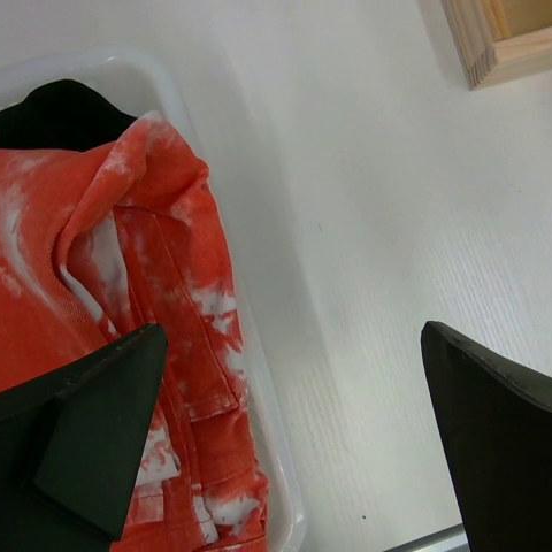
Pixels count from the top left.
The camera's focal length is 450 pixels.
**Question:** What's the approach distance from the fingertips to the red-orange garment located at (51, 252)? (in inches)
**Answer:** Around 1.7 inches.

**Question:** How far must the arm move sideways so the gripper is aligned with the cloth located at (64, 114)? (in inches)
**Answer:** Left 5.2 inches.

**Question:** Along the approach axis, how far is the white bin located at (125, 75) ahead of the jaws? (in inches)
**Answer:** Around 7.9 inches.

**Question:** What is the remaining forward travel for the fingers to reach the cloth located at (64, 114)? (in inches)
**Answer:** Around 6.2 inches.

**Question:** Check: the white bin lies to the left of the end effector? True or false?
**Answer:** True.

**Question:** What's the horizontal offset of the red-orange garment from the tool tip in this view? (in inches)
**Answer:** Left 3.9 inches.

